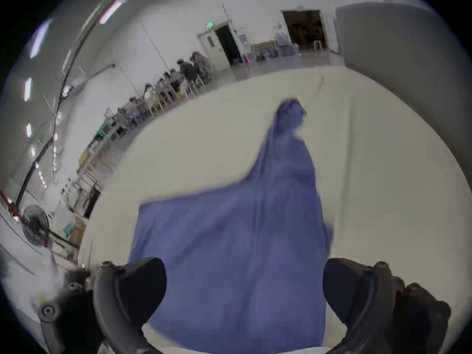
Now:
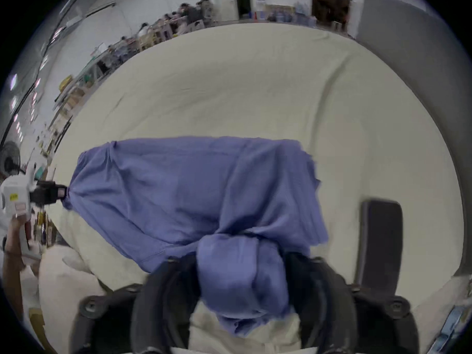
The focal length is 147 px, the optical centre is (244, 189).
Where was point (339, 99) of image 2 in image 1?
[356, 203]
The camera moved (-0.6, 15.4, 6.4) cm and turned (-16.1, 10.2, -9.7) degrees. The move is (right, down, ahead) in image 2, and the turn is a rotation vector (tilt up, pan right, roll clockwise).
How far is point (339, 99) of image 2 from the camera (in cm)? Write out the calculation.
In image 1: (356, 203)
Lens distortion: too large to triangulate
Depth ≈ 19.8 cm
